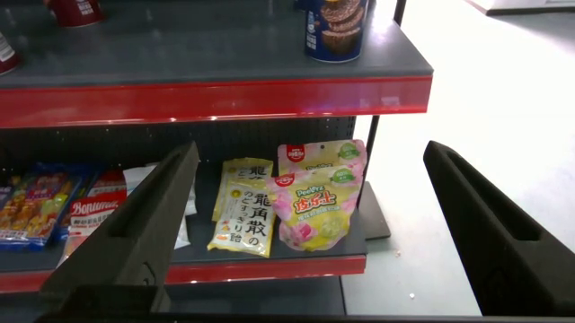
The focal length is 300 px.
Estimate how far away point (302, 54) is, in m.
0.348
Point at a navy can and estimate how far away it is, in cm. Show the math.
Position in the image: (334, 16)
Edges: (305, 31), (363, 31)
Apparent span = 363 - 305 = 58 px
Actual span ≈ 6.1 cm
Depth = focal length · actual span / apparent span = 300 · 6.1 / 58 = 31.6 cm
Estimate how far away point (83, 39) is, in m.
0.401
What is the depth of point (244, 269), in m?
0.631
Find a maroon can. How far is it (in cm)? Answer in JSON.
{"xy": [83, 14], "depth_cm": 43.4}
